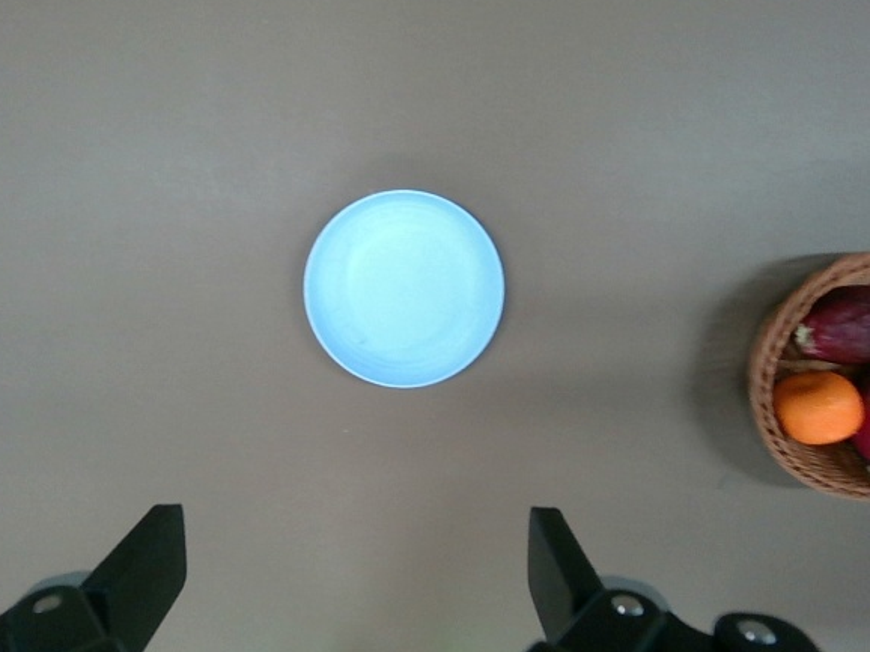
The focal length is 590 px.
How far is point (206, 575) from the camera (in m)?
0.664
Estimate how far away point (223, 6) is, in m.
0.568
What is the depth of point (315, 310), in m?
0.593
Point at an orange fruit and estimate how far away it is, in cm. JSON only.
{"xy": [818, 405], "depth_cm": 53.6}
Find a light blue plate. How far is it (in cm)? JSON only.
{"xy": [404, 273], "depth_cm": 59.9}
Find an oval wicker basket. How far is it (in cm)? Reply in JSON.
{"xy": [831, 469], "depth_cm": 57.3}
